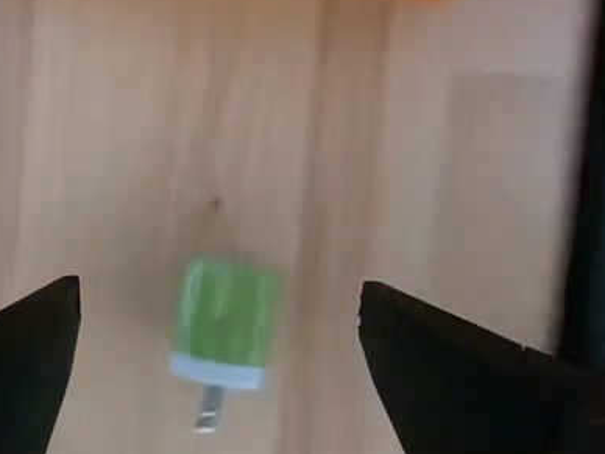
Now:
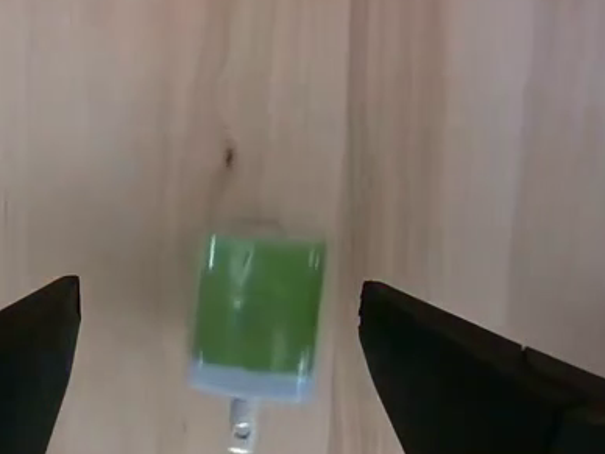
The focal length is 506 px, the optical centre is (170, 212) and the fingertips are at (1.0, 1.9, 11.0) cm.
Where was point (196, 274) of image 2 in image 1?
[185, 290]
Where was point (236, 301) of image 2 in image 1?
[215, 310]
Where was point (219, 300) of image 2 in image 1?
[203, 309]
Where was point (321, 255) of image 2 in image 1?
[278, 281]
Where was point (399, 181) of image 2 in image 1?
[343, 231]
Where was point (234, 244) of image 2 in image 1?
[216, 268]
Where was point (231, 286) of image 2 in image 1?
[213, 299]
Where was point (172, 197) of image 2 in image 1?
[167, 231]
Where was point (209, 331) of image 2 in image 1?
[194, 332]
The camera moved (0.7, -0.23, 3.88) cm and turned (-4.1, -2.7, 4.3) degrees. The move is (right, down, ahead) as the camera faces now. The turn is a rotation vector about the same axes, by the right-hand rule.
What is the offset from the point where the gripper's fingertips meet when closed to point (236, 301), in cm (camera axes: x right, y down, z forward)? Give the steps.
In image 1: (215, 310)
Lens distortion: small
Without the rotation = (215, 310) rotated by (4.1, 2.7, -4.3) degrees = (244, 269)
Parallax in y = 269 - 301 = -32 px
Pixels from centre = 269 - 212 = 57 px
Depth = (focal length × move down - pixels from centre × move ahead) / parallax = (506 × (-0.23) - 57 × 3.88) / (-32) = (-116.38 - 221.16) / (-32) = -337.54 / (-32) = 10.5 cm
Right of the camera = (x - centre x) × depth / focal length = (236 - 170) × 10.5 / 506 = 1.4 cm
Down from the camera = (y - centre y) × depth / focal length = (301 - 212) × 10.5 / 506 = 1.8 cm
From the fingertips = (right, down, depth) - fingertips = (1.4, 1.8, 10.5) - (1.0, 1.9, 11.0) = (0.4, -0.1, -0.5) cm
Between the fingers? yes
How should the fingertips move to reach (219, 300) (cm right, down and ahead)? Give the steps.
In image 1: (203, 309)
Lens distortion: small
Without the rotation = (203, 309) rotated by (4.1, 2.7, -4.3) degrees = (232, 269)
Parallax in y = 269 - 300 = -31 px
Pixels from centre = 269 - 212 = 57 px
Depth = (focal length × move down - pixels from centre × move ahead) / parallax = (506 × (-0.23) - 57 × 3.88) / (-31) = (-116.38 - 221.16) / (-31) = -337.54 / (-31) = 10.9 cm
Right of the camera = (x - centre x) × depth / focal length = (219 - 170) × 10.9 / 506 = 1.1 cm
Down from the camera = (y - centre y) × depth / focal length = (300 - 212) × 10.9 / 506 = 1.9 cm
From the fingertips = (right, down, depth) - fingertips = (1.1, 1.9, 10.9) - (1.0, 1.9, 11.0) = (0.1, 0.0, -0.1) cm
Between the fingers? yes
